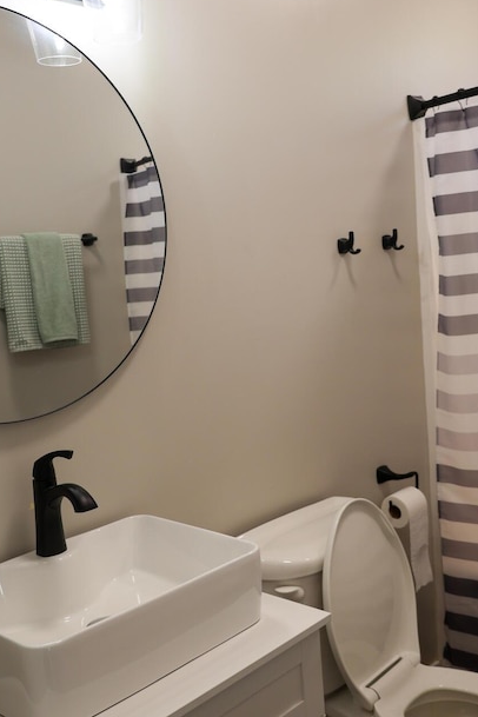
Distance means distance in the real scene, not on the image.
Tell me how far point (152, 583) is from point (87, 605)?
14 cm

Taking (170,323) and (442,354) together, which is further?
(442,354)

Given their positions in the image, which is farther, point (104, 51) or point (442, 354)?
point (442, 354)

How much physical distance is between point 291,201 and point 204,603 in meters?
1.14

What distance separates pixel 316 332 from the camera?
219cm

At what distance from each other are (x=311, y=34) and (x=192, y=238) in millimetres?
753

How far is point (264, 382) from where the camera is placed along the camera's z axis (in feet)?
6.70

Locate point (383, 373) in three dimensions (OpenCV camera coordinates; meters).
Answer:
(0.46, 0.05, 2.43)

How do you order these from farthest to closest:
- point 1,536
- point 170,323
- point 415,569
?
1. point 415,569
2. point 170,323
3. point 1,536

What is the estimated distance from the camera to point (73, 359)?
5.32 ft

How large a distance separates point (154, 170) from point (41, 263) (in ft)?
1.17

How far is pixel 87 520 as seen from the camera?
1.67 m

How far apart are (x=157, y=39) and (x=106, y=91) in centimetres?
22

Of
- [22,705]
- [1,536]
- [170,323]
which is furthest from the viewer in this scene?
[170,323]

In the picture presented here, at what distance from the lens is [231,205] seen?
1939 millimetres

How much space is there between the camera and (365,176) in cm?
233

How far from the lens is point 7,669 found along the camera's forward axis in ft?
4.00

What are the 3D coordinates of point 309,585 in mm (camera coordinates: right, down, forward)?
(163, 525, 1774)

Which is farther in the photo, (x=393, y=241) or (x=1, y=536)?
(x=393, y=241)

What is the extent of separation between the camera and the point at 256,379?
2017 millimetres

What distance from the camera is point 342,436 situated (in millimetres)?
2268

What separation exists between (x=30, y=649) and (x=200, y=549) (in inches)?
19.0

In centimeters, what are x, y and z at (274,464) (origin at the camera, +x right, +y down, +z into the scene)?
(10, 29, 207)
